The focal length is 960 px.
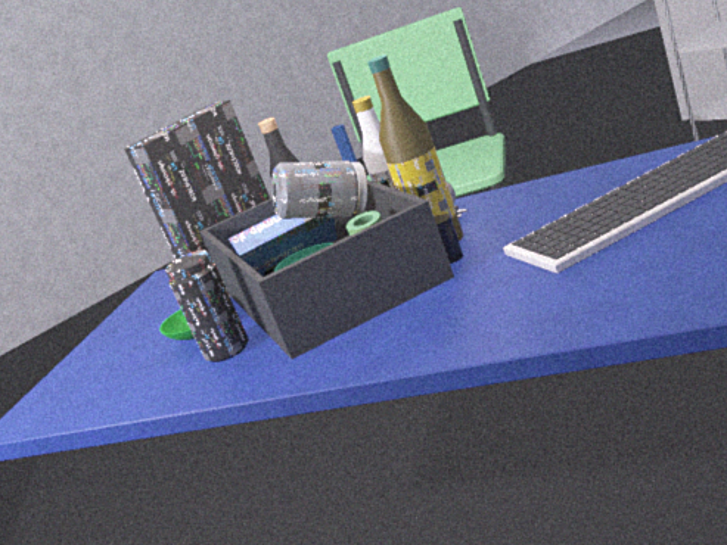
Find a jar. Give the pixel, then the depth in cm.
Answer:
(319, 189), 146.2 cm

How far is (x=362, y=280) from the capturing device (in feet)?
4.290

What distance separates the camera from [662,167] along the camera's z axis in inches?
55.75

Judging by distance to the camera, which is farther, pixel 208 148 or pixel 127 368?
pixel 208 148

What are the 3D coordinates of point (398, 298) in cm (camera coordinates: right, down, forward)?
(4.9, 3.6, 133.4)

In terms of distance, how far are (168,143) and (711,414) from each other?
1280mm

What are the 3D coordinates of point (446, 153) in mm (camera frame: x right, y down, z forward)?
(250, -359, 2911)

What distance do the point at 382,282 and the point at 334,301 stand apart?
0.074 metres

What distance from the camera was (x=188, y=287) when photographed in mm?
1328

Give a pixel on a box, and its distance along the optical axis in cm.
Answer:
(280, 240), 154.3 cm

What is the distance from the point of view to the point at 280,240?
154.3 centimetres

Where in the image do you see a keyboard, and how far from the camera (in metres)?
[651,196], 1.329 metres

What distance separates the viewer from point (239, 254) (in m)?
1.513

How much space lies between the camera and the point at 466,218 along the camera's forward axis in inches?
61.52

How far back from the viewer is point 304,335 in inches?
50.95

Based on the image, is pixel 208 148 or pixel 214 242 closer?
pixel 214 242

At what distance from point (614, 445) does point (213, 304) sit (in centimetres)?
110.4

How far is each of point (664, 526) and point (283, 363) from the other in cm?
90.9

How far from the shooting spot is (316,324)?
1297 mm

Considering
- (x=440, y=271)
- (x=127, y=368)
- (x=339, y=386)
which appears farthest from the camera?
(x=127, y=368)
